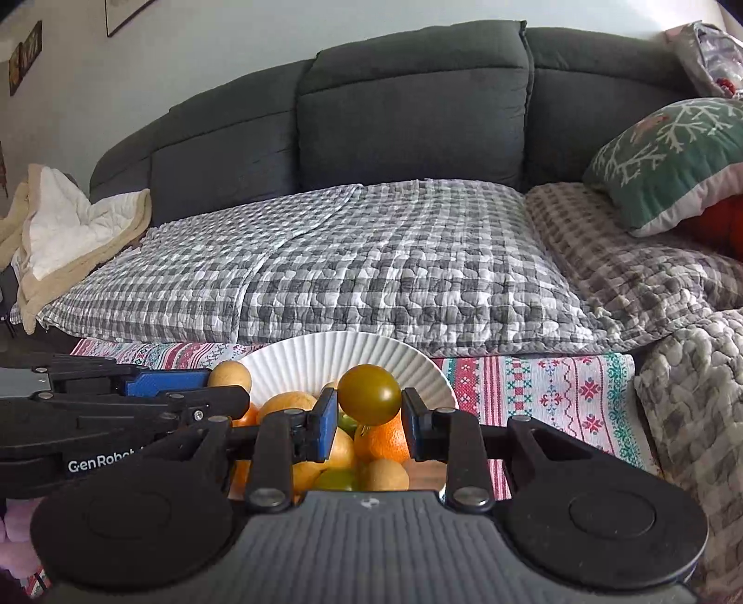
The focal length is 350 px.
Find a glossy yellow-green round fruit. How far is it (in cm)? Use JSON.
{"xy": [370, 395], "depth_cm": 13.8}
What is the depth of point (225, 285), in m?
0.397
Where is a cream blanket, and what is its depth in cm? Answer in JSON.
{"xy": [83, 235], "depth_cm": 90.8}
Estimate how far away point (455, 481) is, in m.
0.063
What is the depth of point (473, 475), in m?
0.063
